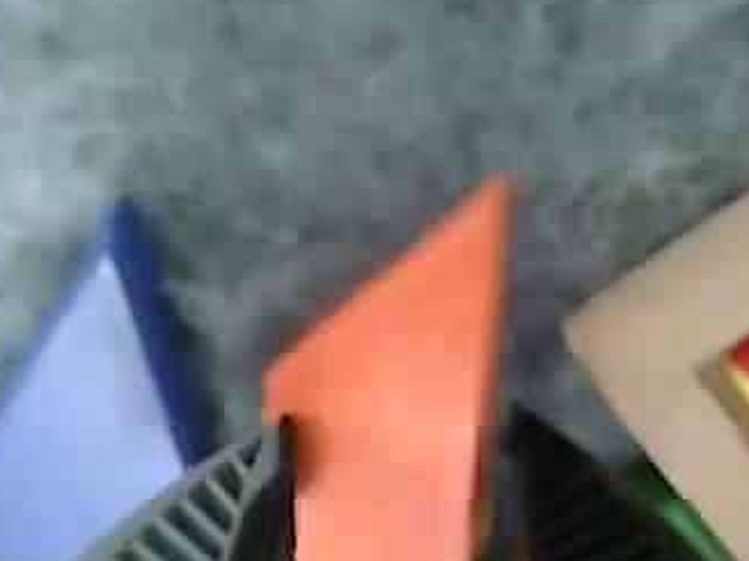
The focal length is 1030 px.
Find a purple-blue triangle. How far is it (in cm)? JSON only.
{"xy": [90, 429], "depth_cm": 11.3}
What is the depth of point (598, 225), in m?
0.11
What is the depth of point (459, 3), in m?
0.10
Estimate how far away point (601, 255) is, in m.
0.12
